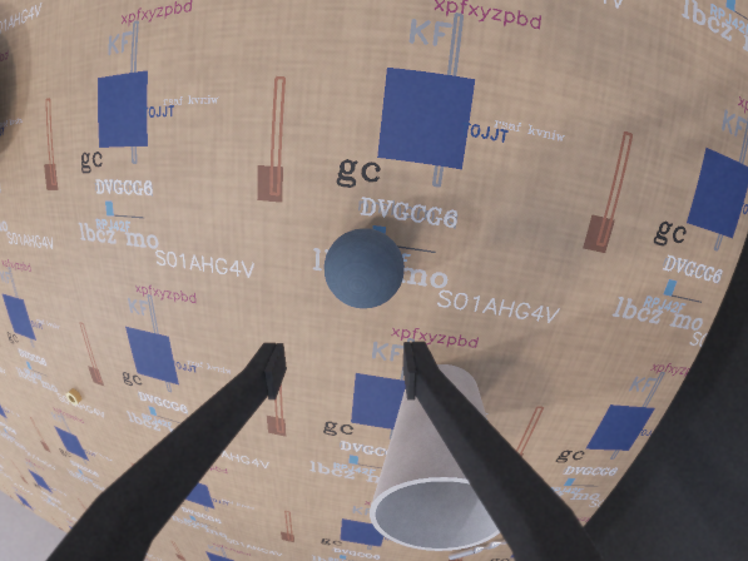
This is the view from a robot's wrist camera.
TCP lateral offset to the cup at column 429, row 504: Right: 4.4 centimetres
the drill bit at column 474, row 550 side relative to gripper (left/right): Right
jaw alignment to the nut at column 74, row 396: Left: 30.4 centimetres / down: 15.0 centimetres
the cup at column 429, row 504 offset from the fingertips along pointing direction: 5.0 centimetres
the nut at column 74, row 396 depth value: 33.9 centimetres
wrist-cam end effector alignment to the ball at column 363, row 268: Right: 0.6 centimetres / up: 0.9 centimetres
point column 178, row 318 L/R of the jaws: Left
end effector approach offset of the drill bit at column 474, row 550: 13.1 centimetres
